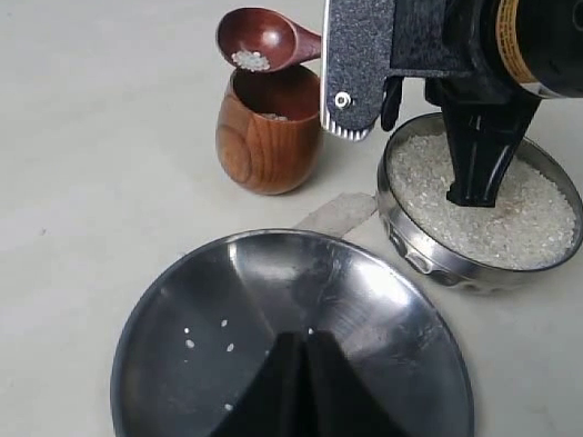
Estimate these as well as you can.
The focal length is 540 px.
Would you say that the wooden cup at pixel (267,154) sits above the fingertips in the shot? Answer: Yes.
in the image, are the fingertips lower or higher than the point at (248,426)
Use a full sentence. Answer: In the image, the fingertips appear higher than the point at (248,426).
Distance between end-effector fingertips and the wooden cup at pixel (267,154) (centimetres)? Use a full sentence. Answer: Measured at the fingertips, my distance to the wooden cup at pixel (267,154) is 24.9 cm.
